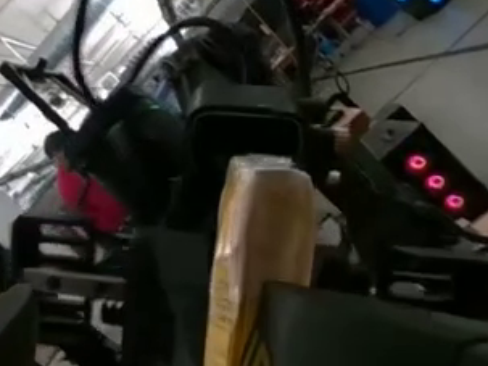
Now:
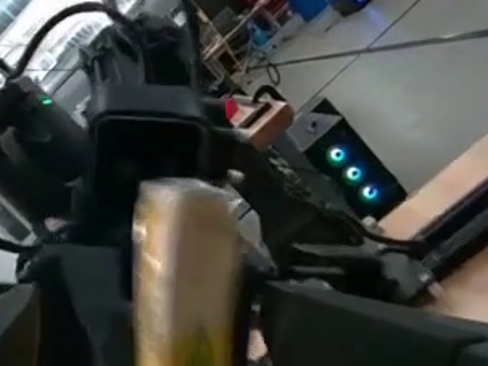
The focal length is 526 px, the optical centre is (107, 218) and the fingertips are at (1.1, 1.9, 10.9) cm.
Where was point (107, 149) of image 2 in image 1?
[203, 143]
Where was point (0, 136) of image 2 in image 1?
[107, 136]
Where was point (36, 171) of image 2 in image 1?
[138, 168]
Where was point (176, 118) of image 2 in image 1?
[271, 114]
